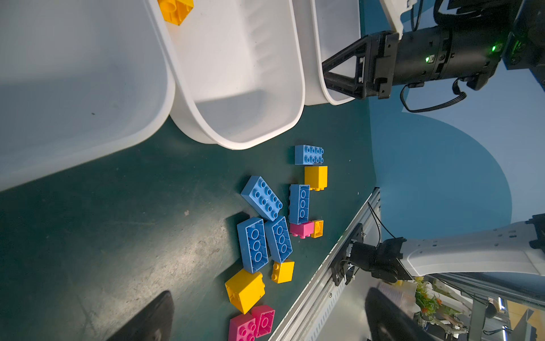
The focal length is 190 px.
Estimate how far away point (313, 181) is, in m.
0.357
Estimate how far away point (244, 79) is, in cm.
24.8
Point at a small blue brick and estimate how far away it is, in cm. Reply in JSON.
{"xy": [299, 191], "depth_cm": 32.8}
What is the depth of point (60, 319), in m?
0.145
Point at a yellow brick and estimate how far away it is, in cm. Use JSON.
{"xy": [245, 287], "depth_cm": 24.2}
